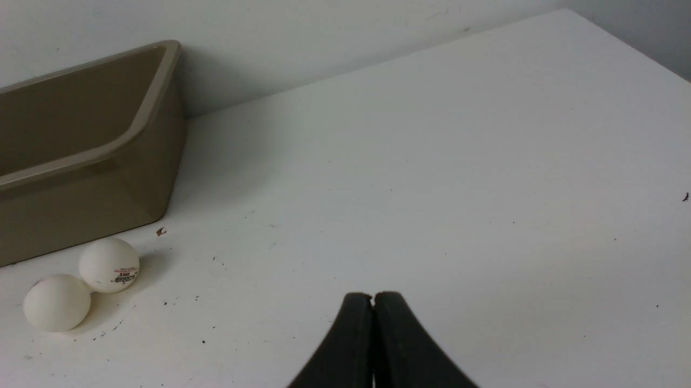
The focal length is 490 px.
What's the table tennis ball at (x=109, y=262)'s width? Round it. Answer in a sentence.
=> I'd say 4 centimetres.
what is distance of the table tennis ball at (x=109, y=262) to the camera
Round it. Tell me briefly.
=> Somewhere near 35 centimetres.
